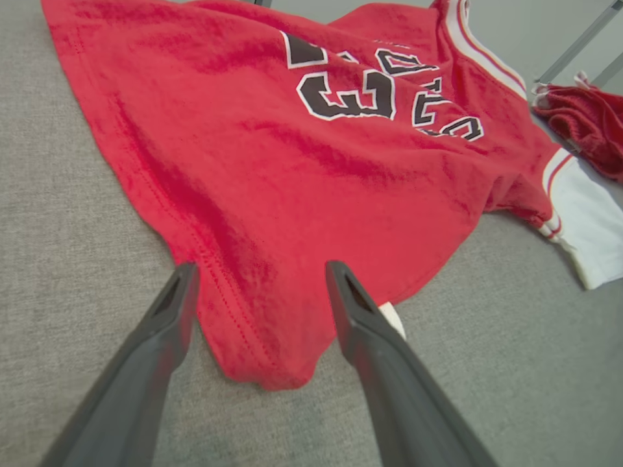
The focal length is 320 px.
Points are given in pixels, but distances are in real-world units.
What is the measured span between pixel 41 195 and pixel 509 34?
113.4cm

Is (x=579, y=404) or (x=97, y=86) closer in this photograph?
(x=97, y=86)

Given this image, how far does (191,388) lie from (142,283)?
0.047 metres

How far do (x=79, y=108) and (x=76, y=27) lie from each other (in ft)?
0.235

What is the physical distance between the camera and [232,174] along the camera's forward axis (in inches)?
5.95

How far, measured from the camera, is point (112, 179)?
0.470 feet

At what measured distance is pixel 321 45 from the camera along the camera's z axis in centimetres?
24.9

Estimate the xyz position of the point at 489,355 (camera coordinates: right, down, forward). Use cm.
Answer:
(9.5, 6.6, 18.0)

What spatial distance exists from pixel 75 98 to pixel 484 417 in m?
0.273

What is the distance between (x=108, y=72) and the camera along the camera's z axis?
177mm

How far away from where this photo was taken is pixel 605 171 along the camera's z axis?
373 mm

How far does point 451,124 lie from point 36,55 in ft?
0.967

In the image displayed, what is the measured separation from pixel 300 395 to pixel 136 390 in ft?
0.274

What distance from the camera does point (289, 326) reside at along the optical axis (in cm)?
11.8

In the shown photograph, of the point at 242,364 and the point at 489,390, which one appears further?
the point at 489,390

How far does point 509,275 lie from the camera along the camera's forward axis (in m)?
0.217

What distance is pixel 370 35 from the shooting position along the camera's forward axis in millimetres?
301

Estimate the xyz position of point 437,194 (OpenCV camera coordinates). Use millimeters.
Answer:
(74, -23, 201)

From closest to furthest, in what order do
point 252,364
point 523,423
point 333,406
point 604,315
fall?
1. point 252,364
2. point 333,406
3. point 523,423
4. point 604,315

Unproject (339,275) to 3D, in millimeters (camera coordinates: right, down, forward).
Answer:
(8, 13, 96)

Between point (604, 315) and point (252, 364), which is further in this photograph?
point (604, 315)

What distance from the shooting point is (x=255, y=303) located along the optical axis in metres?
0.123

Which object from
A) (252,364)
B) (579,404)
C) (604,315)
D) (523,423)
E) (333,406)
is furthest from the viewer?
(604,315)
